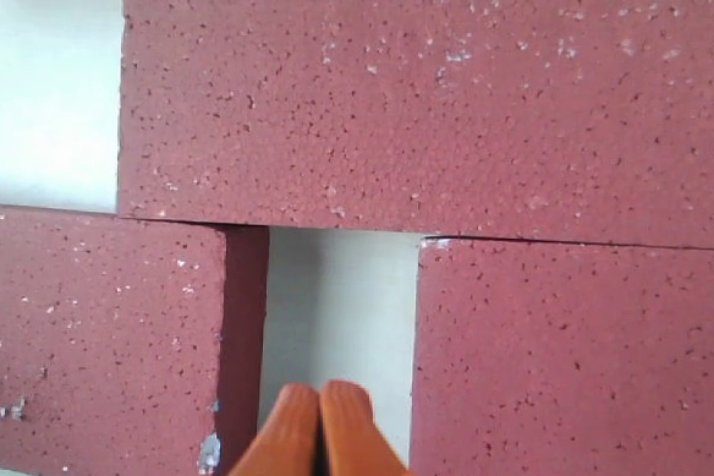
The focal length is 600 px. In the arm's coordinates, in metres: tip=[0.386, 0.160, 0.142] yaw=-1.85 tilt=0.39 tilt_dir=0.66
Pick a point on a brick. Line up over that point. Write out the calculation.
Brick: at (124, 324)
Going straight down, the gripper lands at: (410, 317)
Offset right in the image ≈ -0.123 m
Offset up in the image ≈ -0.013 m
Image right, in the arm's axes = (cos(yaw), sin(yaw)) = (cos(-1.85), sin(-1.85)) = (-0.276, -0.961)
Image up, in the arm's axes = (-sin(yaw), cos(yaw)) = (0.961, -0.276)
Move = offset right × image right + offset up × image up = -0.123 × (-0.276, -0.961) + (-0.013) × (0.961, -0.276) = (0.021, 0.122) m
Goal = tip + move = (0.386, 0.160) + (0.021, 0.122) = (0.407, 0.282) m
Distance to move = √(0.021² + 0.122²) = 0.124 m
Already lined up (within 0.02 m)? 0.124 ≥ 0.02, so no
